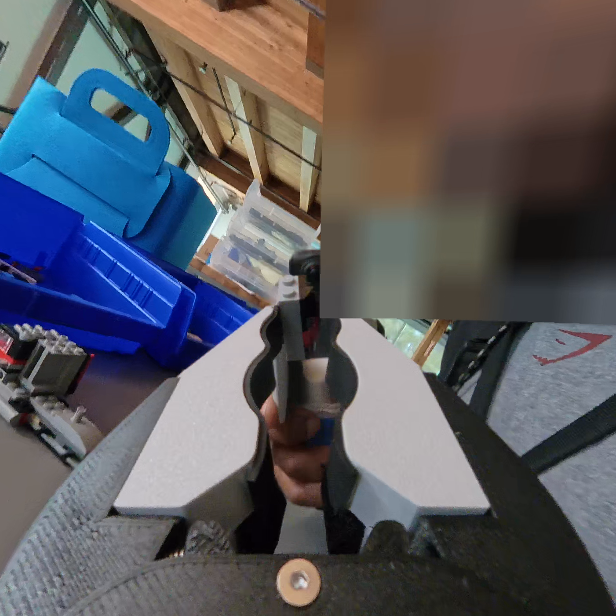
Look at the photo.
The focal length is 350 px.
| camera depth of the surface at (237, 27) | 388.1cm |
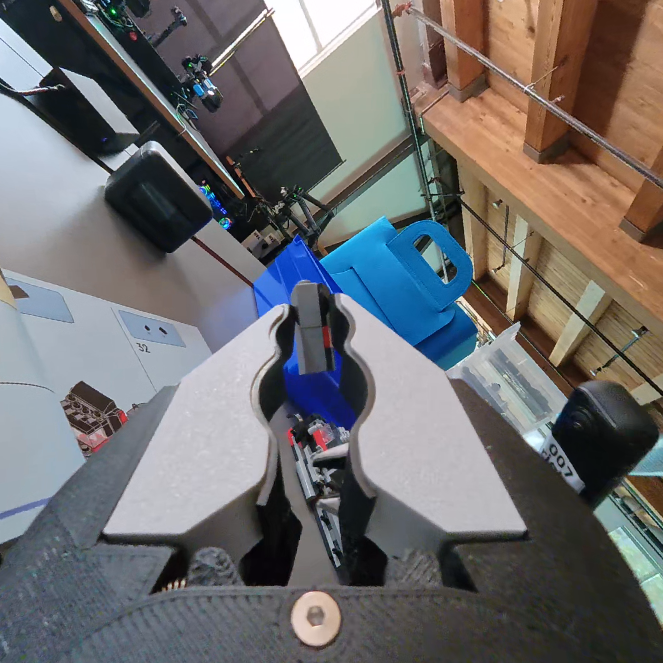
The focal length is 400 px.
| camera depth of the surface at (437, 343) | 75.8cm |
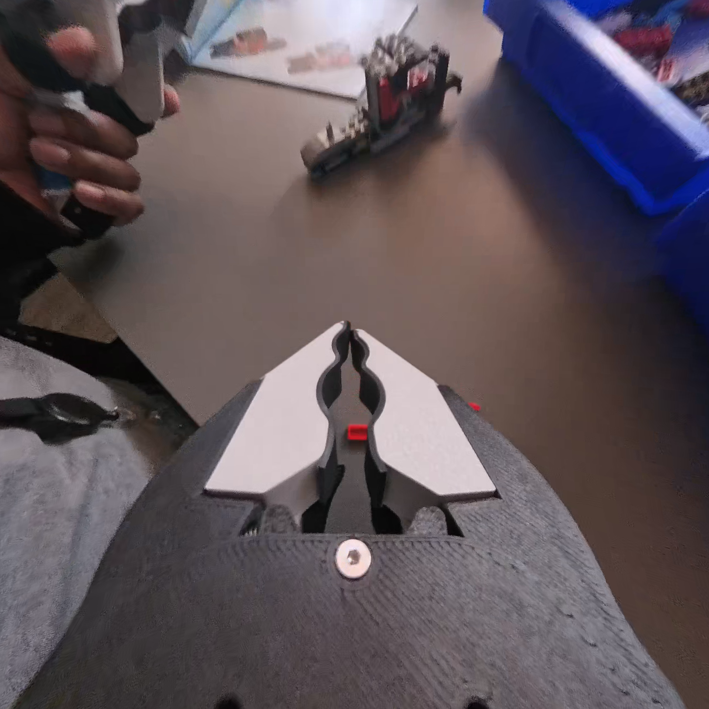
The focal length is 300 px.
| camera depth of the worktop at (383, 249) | 20.6cm |
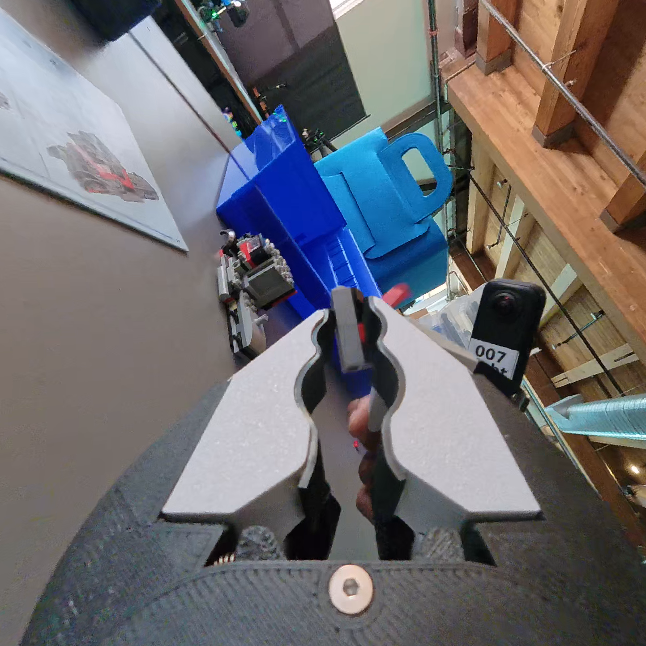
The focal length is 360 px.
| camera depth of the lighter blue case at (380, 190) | 74.3cm |
